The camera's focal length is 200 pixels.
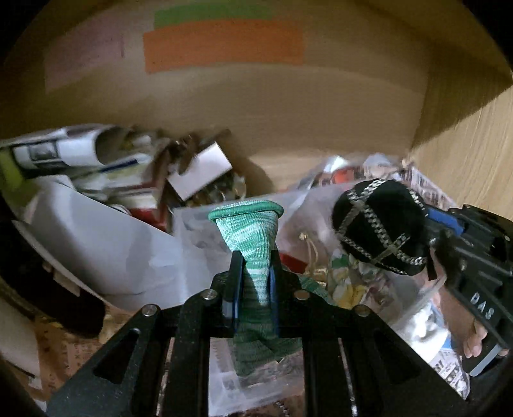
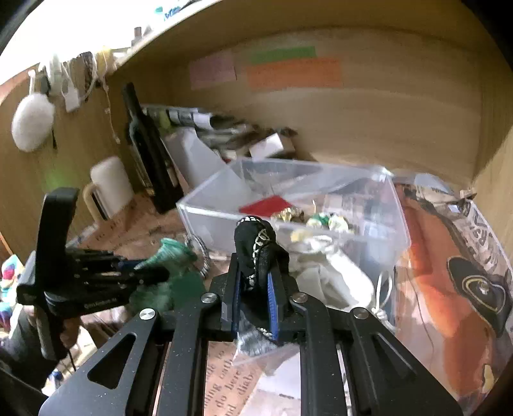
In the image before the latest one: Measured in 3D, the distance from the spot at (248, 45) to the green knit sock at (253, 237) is 0.23 m.
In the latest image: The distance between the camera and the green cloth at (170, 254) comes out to 0.21 m.
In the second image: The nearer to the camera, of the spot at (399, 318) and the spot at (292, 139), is the spot at (399, 318).
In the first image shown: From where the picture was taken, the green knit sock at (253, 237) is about 0.11 m away.
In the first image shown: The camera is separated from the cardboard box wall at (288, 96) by 0.25 m.
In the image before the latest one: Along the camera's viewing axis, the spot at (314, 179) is 0.32 m out.
